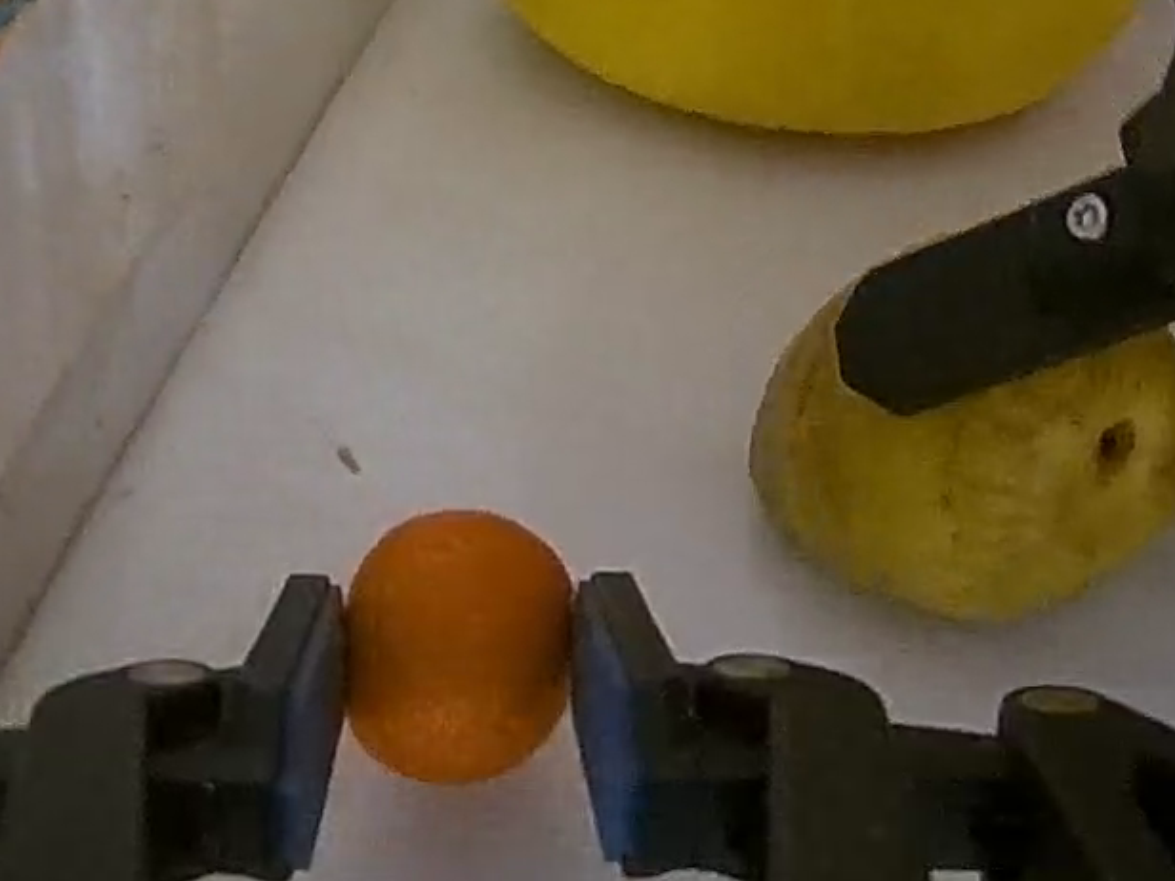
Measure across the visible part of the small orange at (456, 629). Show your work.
True span ≈ 2.9 cm
Endpoints: (449, 783), (463, 509)
Span in pixels = √((463 − 449)² + (783 − 509)²) = 274 px
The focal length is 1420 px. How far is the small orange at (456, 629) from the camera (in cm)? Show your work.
Depth = focal length × true span ÷ span in pixels = 1420 × 2.9 ÷ 274 = 15.0 cm
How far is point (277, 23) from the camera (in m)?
0.295
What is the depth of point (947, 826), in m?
0.089
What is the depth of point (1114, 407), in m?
0.159
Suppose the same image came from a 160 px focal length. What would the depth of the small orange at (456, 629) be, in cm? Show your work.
Depth = focal length × true span ÷ span in pixels = 160 × 2.9 ÷ 274 = 1.7 cm
